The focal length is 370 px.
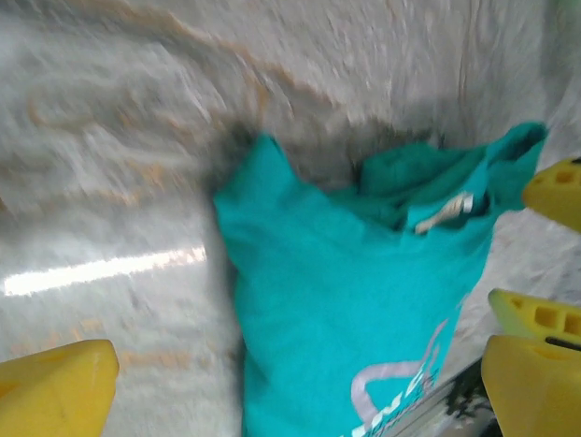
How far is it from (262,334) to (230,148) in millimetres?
83

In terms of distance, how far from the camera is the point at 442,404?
0.497 meters

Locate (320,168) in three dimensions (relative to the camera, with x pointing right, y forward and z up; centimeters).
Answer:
(1.5, 17.9, 2.4)

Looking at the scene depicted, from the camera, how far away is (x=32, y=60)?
0.097 metres

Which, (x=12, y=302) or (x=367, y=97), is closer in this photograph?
(x=12, y=302)

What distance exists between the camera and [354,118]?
0.587 feet

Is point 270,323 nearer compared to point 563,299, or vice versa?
point 270,323

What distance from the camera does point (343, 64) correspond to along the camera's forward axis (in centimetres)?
16.2

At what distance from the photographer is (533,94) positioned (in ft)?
0.967

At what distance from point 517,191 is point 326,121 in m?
0.149

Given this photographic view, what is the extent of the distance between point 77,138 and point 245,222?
6.2 centimetres

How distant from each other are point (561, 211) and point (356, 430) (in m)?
0.200

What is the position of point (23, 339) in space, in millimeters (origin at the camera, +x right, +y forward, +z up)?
(-90, 123, -41)

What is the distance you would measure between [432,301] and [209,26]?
0.202 meters

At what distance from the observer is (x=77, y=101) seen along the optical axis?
106 millimetres

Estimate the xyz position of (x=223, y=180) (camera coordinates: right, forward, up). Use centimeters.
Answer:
(-2.7, 14.7, 1.5)

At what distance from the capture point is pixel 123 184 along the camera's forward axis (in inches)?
4.88

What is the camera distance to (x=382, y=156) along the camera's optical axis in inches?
7.70

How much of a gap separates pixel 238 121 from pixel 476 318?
1.367 feet

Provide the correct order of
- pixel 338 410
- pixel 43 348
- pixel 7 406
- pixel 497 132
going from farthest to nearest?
pixel 497 132 > pixel 338 410 > pixel 43 348 > pixel 7 406

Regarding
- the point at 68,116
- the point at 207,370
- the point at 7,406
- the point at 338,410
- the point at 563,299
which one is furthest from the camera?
the point at 563,299

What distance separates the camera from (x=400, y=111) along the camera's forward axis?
0.198 m

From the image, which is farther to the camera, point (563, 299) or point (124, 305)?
point (563, 299)
